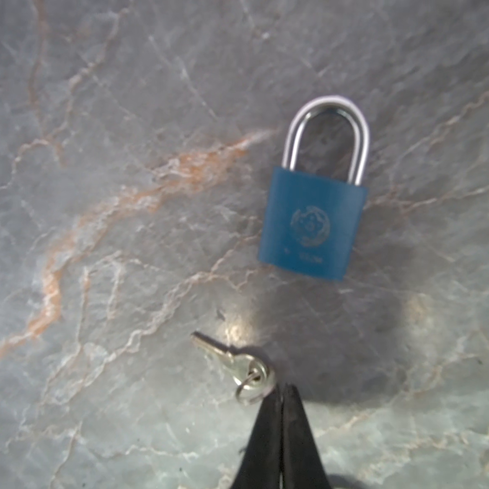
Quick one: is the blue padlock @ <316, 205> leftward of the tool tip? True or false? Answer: false
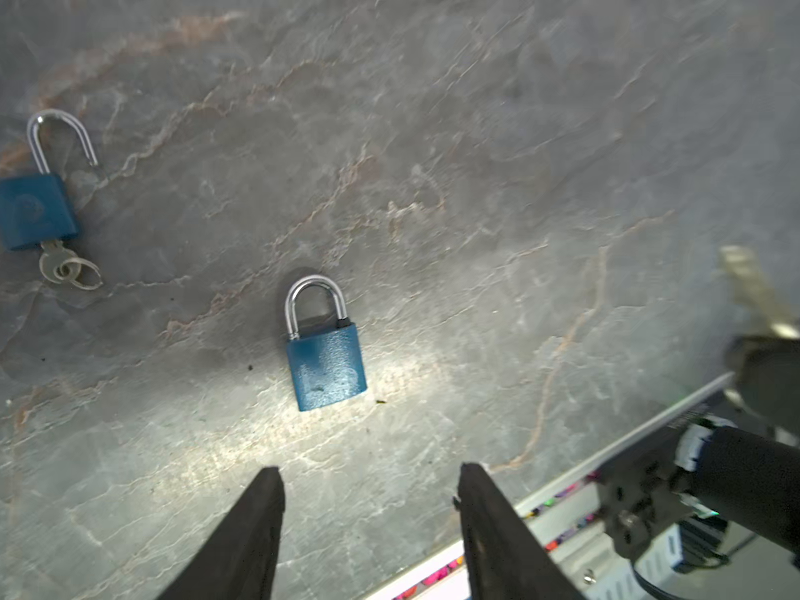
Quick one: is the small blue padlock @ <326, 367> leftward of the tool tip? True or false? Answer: true
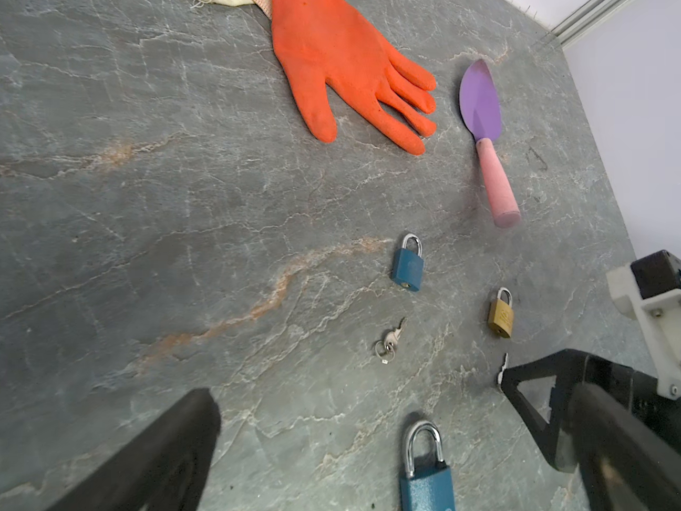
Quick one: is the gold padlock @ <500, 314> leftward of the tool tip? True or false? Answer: false
